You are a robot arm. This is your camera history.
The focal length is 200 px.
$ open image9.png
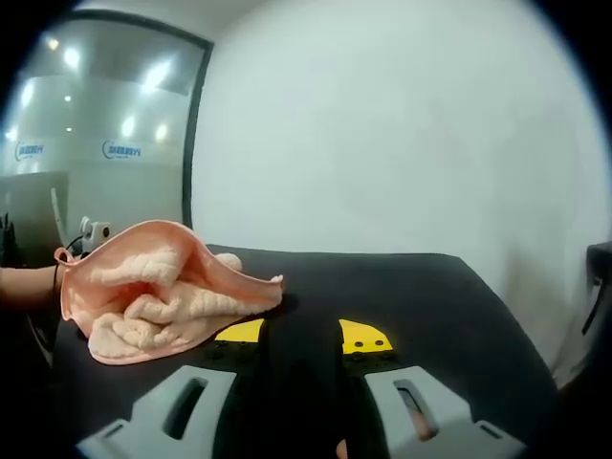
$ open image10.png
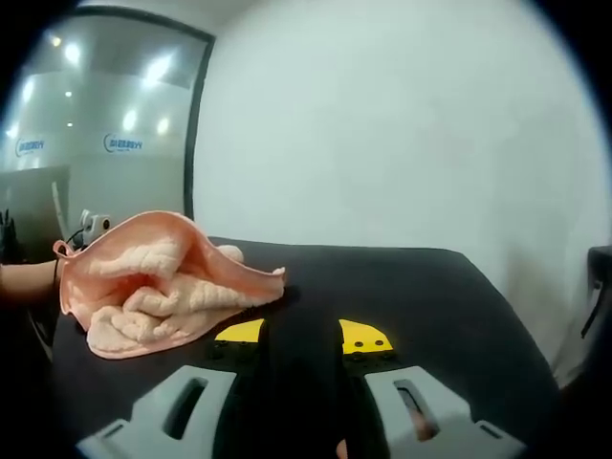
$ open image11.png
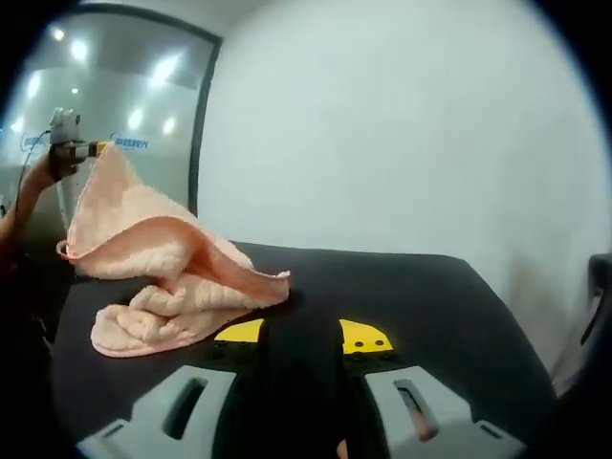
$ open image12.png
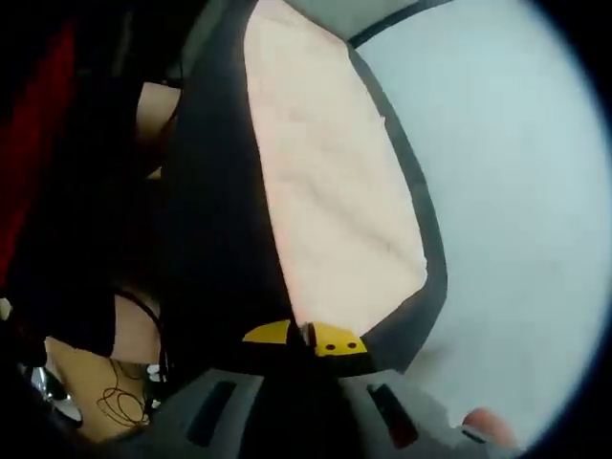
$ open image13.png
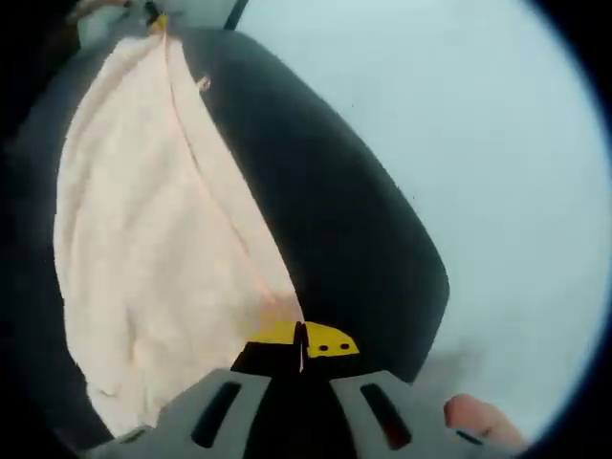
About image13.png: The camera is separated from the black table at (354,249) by 21.4 cm.
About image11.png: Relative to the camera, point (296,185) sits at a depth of 70.7 cm.
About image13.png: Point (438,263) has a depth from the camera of 31.9 cm.
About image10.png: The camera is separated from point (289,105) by 66.6 cm.
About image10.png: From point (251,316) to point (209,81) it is 138.7 cm.
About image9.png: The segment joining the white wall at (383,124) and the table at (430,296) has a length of 50.1 cm.
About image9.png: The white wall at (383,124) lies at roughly 51.4 cm from the camera.
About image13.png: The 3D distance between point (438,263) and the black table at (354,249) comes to 22.9 cm.
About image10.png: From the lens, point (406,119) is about 46.8 cm away.
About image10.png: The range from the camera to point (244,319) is 18.4 cm.
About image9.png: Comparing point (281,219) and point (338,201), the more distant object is point (281,219).
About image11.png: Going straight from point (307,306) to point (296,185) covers 53.5 cm.
